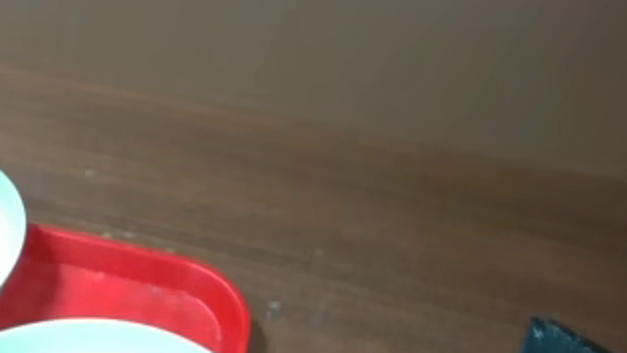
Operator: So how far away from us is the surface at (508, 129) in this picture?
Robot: 63.1 cm.
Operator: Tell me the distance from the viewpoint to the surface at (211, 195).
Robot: 48.4 cm.
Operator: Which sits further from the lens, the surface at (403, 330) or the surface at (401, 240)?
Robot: The surface at (401, 240).
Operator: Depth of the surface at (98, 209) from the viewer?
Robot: 43.8 cm.
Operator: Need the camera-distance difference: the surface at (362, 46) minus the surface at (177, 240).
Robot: 16.6 cm.
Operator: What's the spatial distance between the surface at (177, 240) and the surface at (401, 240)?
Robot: 16.3 cm.
